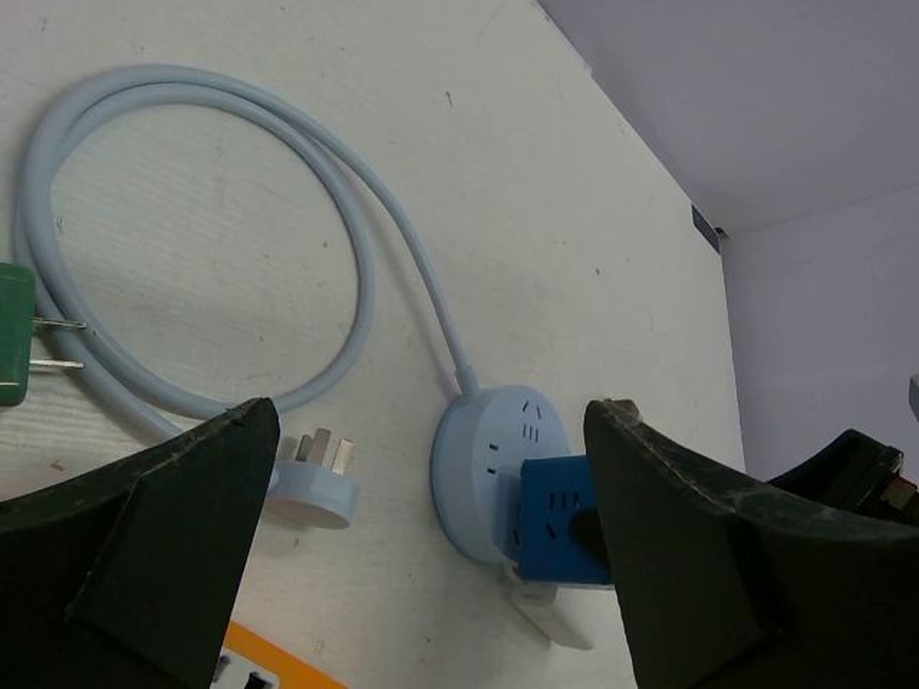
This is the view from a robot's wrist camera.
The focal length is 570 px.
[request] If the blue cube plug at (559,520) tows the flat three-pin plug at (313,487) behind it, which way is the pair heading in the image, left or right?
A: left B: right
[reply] B
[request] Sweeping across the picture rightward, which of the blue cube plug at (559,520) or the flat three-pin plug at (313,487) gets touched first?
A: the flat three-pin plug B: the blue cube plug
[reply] A
